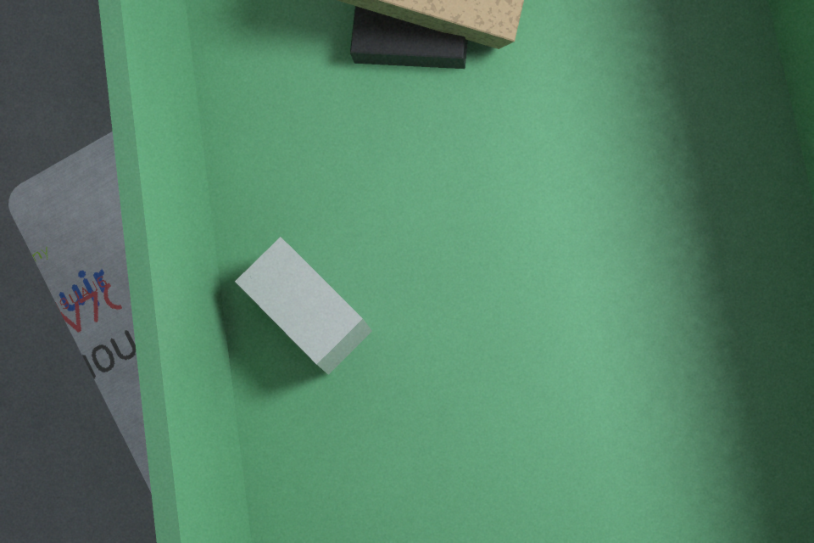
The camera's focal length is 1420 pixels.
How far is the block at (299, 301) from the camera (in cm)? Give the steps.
Real size ≈ 8.1 cm
Edges: (257, 259), (350, 352)
Size in pixels = √((350 - 257)² + (352 - 259)²) = 132 px
Depth = focal length × real size / size in pixels = 1420 × 8.1 / 132 = 87.1 cm
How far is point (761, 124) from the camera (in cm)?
89.5
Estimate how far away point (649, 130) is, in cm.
90.2
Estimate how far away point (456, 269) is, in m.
0.897
